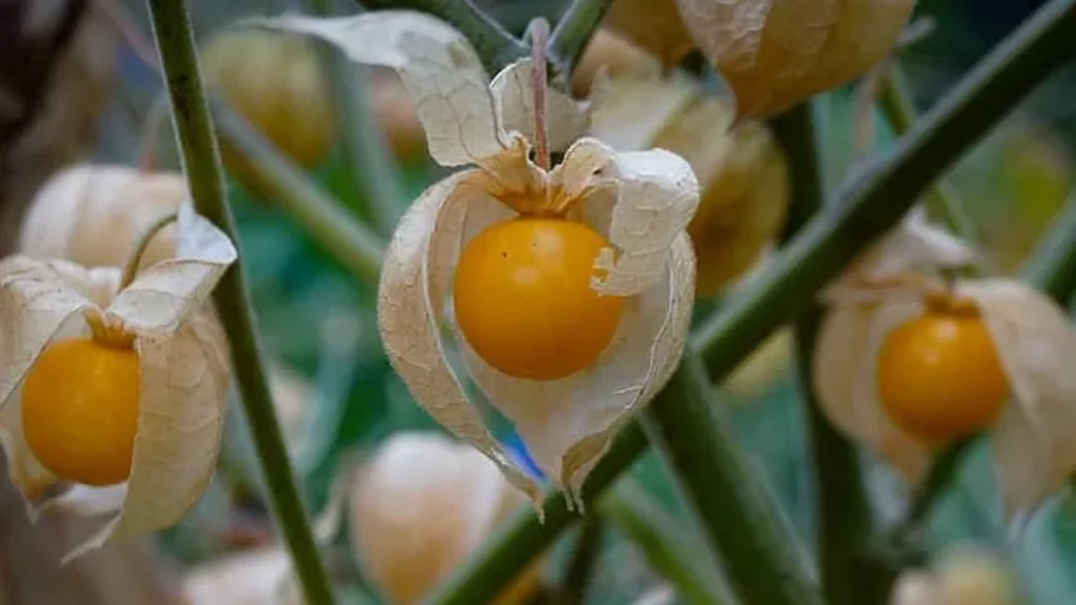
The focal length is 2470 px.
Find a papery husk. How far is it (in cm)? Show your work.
Location: (525, 189)
Edge pixels: (414, 14), (616, 427)
Size in pixels = √((616 − 414)² + (427 − 14)²) = 460 px
True size ≈ 5.1 cm
Distance from the camera = focal length × true size ÷ size in pixels = 2470 × 5.1 ÷ 460 = 27.4 cm
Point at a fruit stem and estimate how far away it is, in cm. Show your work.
Location: (540, 89)
Edge pixels: (537, 19), (542, 168)
Size in pixels = √((542 − 537)² + (168 − 19)²) = 149 px
True size ≈ 1.7 cm
Distance from the camera = focal length × true size ÷ size in pixels = 2470 × 1.7 ÷ 149 = 28.2 cm
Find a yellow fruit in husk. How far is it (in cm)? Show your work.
Location: (728, 190)
Edge pixels: (717, 99), (740, 274)
Size in pixels = √((740 − 717)² + (274 − 99)²) = 177 px
True size ≈ 2.8 cm
Distance from the camera = focal length × true size ÷ size in pixels = 2470 × 2.8 ÷ 177 = 39.1 cm
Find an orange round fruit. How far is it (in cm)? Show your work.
Location: (535, 298)
Edge pixels: (486, 229), (584, 368)
Size in pixels = √((584 − 486)² + (368 − 229)²) = 170 px
True size ≈ 1.9 cm
Distance from the camera = focal length × true size ÷ size in pixels = 2470 × 1.9 ÷ 170 = 27.6 cm
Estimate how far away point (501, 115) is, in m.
0.276
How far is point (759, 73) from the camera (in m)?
0.299
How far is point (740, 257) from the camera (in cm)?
39.5
